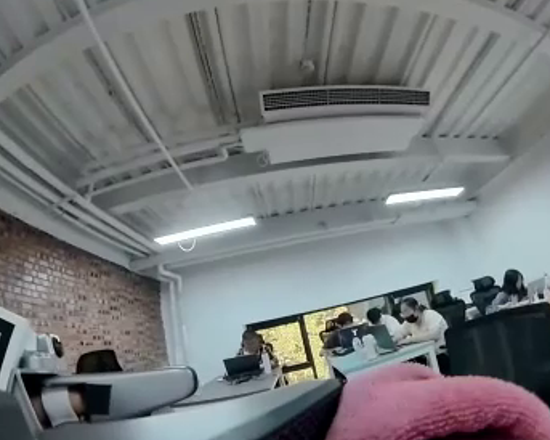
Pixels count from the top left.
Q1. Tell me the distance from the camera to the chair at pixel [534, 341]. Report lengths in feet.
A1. 1.6 ft

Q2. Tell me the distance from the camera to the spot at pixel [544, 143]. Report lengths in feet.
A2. 5.9 ft

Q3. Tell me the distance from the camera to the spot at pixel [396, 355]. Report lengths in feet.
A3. 4.7 ft

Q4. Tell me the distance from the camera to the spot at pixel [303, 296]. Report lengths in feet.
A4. 12.4 ft

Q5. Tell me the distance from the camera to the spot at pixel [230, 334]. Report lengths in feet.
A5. 12.0 ft

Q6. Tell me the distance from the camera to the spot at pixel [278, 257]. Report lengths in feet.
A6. 13.2 ft

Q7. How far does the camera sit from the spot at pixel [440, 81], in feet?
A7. 5.9 ft

